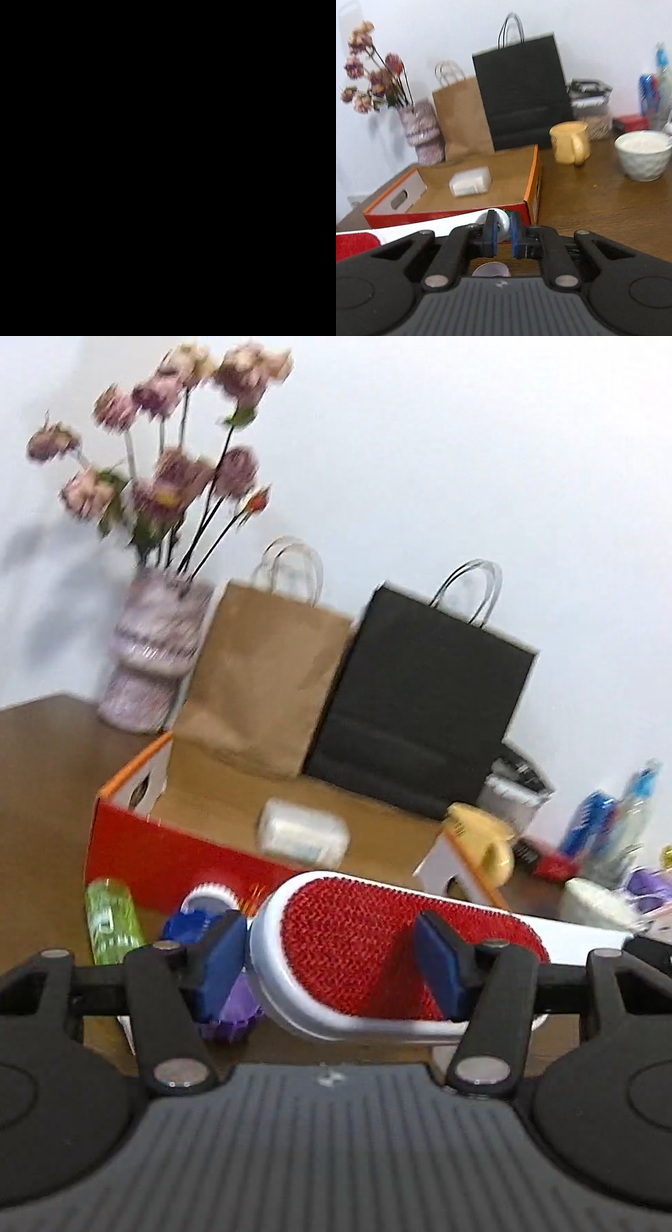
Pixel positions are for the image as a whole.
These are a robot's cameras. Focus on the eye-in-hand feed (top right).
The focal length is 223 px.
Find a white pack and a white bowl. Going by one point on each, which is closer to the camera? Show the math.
White pack: at (470, 181), depth ≈ 47.7 cm
White bowl: at (643, 155), depth ≈ 31.8 cm
Comparison: 31.8 < 47.7
Closer to the camera: white bowl
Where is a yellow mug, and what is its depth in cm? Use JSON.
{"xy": [570, 143], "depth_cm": 48.6}
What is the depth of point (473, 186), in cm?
47.4
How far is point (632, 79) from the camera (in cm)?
59.2
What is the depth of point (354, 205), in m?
1.259
